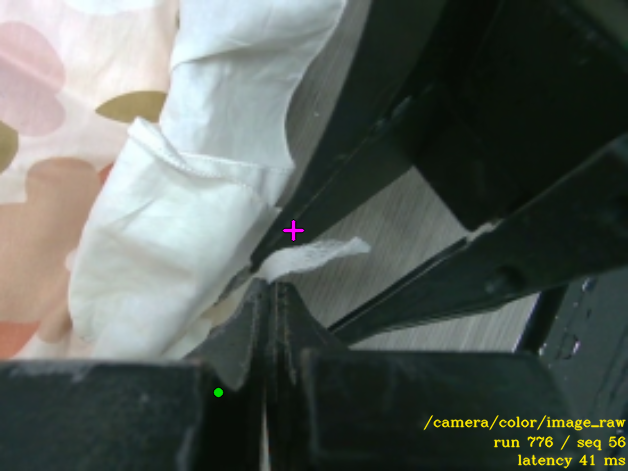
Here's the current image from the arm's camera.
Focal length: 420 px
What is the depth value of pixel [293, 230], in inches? 5.9 inches
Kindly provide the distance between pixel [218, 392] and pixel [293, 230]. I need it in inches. 4.4 inches
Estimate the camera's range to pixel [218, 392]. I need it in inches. 1.6 inches
